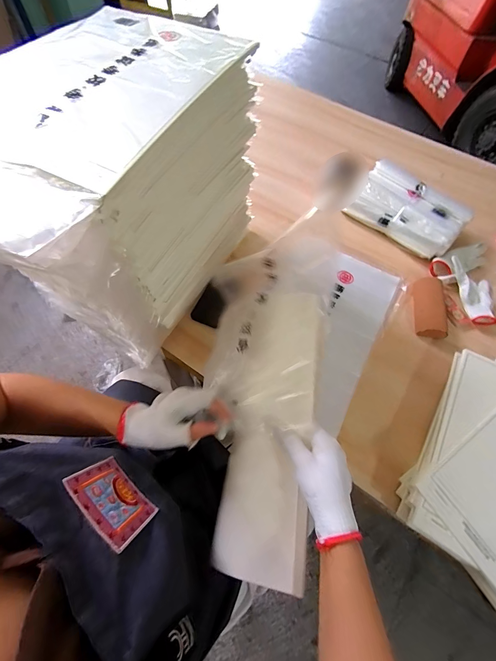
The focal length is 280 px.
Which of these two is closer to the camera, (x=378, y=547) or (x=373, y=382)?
(x=373, y=382)

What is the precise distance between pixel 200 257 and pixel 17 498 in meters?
0.494

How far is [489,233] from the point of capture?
2.771 feet

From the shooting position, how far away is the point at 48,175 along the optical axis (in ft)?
0.948

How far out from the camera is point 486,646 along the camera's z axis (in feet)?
3.286

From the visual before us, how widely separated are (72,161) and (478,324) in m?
0.861

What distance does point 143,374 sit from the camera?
0.679 m

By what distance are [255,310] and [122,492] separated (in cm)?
29.9

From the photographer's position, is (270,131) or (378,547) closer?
(270,131)

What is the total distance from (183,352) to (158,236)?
0.272m

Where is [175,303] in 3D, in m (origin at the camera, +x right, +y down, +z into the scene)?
(-0.152, -0.057, 0.599)

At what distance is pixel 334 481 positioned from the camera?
0.330m

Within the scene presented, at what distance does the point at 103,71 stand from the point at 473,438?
2.640ft

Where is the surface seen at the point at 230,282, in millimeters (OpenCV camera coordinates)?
(-36, -98, 576)

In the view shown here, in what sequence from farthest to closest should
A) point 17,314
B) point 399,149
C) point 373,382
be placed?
point 17,314, point 399,149, point 373,382

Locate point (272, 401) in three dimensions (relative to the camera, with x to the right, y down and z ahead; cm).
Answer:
(3.4, 9.8, 39.0)

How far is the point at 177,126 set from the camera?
34.5cm

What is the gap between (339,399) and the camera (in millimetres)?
553

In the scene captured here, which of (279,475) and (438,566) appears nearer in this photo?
(279,475)

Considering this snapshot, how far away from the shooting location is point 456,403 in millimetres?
569

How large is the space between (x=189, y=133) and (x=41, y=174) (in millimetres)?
190

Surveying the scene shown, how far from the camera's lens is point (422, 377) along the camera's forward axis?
64.1 centimetres

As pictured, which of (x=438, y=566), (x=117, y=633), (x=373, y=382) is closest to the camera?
(x=117, y=633)
